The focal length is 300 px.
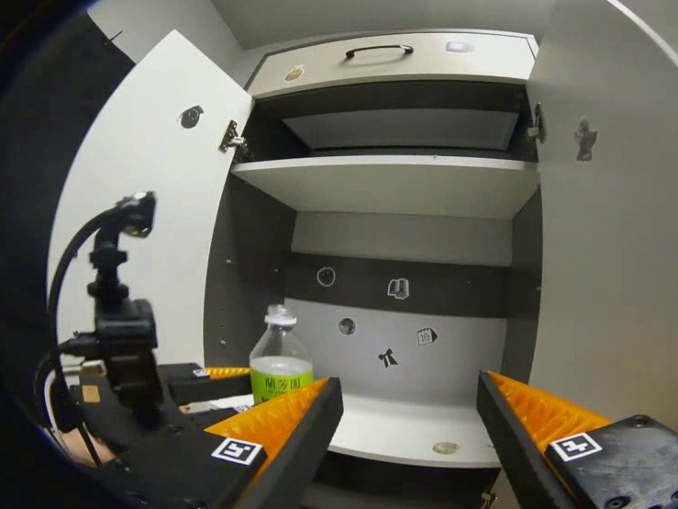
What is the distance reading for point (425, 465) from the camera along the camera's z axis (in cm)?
29.8

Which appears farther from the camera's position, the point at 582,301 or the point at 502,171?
the point at 502,171

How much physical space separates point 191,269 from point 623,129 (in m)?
0.505

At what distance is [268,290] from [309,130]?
399mm

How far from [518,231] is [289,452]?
0.523 metres

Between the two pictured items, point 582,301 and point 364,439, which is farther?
point 364,439

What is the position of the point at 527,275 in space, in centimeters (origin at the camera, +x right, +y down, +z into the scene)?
(27.9, 3.8, 37.0)

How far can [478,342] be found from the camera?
1.688ft

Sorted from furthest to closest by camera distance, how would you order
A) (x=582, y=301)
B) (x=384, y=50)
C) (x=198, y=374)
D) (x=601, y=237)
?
(x=384, y=50) → (x=198, y=374) → (x=582, y=301) → (x=601, y=237)

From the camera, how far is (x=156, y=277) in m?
0.335

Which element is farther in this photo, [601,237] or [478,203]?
[478,203]

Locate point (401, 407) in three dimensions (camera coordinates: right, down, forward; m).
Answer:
(0.106, 0.343, 0.497)

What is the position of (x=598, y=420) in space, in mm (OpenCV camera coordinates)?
(89, 73, 58)

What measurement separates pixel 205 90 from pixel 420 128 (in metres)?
0.413

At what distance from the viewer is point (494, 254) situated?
523 mm

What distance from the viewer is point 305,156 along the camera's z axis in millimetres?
683

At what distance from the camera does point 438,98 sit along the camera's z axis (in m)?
0.391

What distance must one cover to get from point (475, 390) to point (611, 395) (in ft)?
1.563

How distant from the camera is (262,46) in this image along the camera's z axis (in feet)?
5.279

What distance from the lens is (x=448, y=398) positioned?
52.1 centimetres

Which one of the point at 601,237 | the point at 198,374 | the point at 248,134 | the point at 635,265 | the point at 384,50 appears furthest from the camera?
the point at 248,134

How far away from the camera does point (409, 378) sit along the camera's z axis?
556 millimetres

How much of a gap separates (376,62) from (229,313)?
0.541 metres
